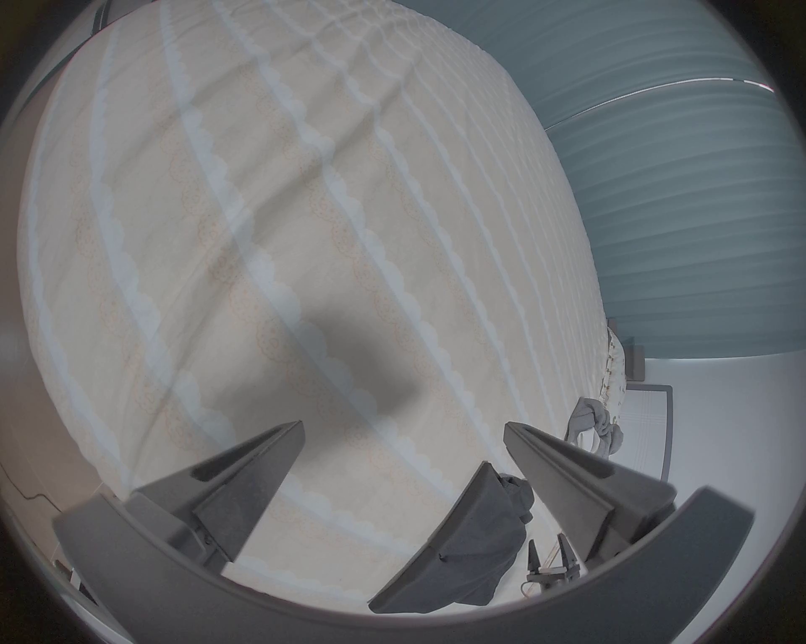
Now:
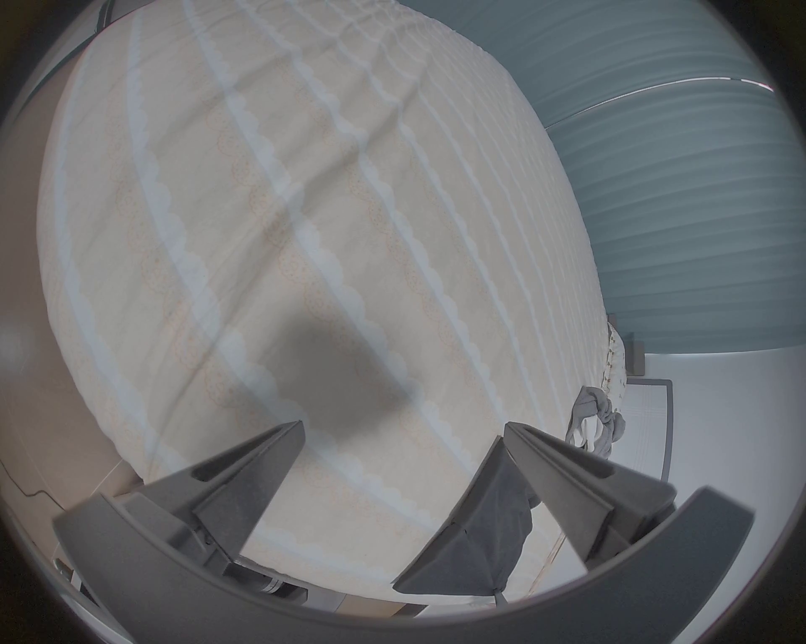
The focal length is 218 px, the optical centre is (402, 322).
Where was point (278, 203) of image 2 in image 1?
[228, 233]
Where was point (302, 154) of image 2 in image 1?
[258, 172]
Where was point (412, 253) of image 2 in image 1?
[383, 277]
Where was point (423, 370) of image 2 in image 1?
[396, 406]
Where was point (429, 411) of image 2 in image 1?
[403, 447]
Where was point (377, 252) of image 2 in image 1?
[341, 280]
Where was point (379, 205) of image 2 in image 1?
[345, 224]
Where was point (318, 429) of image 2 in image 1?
hidden
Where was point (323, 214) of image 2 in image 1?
[279, 241]
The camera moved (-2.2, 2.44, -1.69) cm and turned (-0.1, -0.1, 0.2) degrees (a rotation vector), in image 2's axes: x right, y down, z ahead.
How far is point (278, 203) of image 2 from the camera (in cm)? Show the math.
In image 1: (228, 233)
Lens distortion: too large to triangulate
Estimated depth: about 11.7 cm
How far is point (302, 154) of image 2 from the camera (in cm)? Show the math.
In image 1: (258, 172)
Lens distortion: too large to triangulate
Estimated depth: about 12.6 cm
